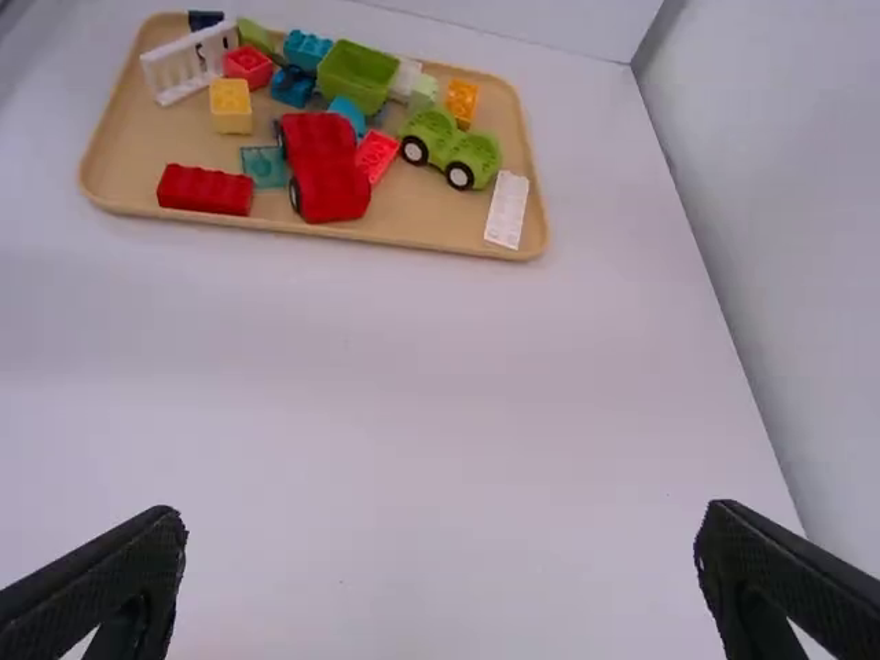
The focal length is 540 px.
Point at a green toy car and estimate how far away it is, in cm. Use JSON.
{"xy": [465, 157], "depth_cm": 48.6}
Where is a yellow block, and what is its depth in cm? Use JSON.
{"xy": [230, 95], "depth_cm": 46.1}
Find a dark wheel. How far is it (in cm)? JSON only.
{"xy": [414, 150], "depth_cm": 49.3}
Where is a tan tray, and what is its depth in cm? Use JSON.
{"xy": [417, 212], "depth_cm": 47.2}
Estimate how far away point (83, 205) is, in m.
0.396
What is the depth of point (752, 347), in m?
0.501
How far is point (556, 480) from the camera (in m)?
0.371
